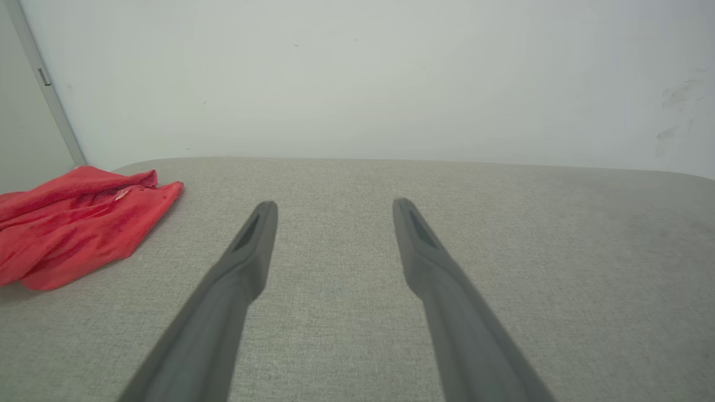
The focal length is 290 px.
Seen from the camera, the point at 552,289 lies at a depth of 26cm.
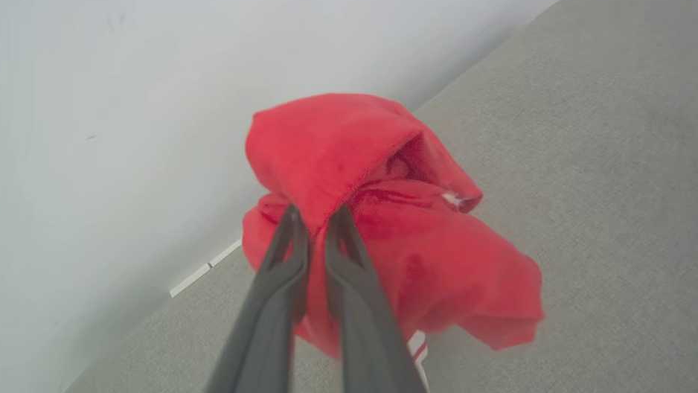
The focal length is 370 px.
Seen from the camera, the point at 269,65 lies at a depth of 47cm.
